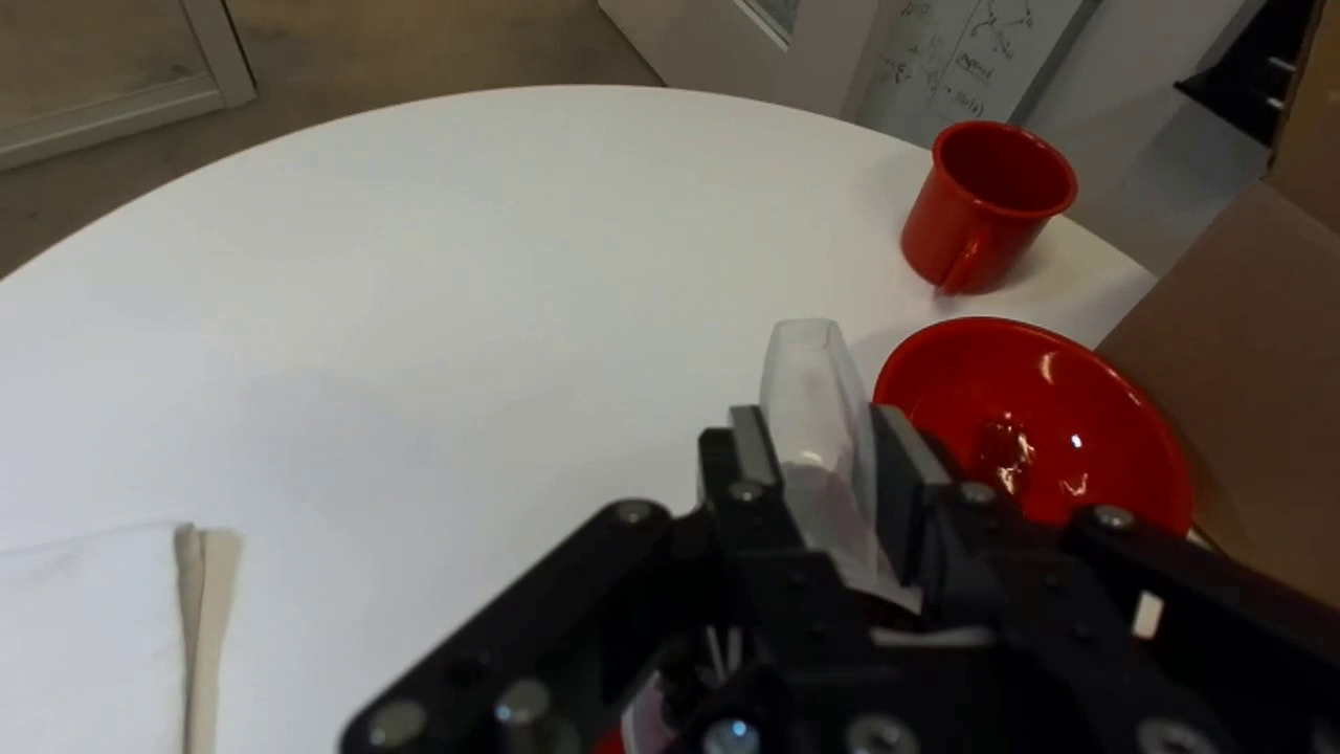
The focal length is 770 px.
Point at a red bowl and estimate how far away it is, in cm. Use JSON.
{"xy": [1049, 427], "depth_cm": 43.2}
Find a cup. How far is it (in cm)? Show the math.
Pixel: (960, 216)
Opposite edges: (932, 161), (1026, 248)
Size in the image = sqrt((1026 - 932)^2 + (248 - 161)^2) = 128 px
Real size ≈ 7.8 cm
Depth = focal length * real size / size in the image = 770 * 7.8 / 128 = 46.9 cm
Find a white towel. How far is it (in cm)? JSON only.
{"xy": [95, 647], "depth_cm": 34.7}
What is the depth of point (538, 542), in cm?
40.0
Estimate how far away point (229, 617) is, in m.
0.365
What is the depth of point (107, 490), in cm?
39.5
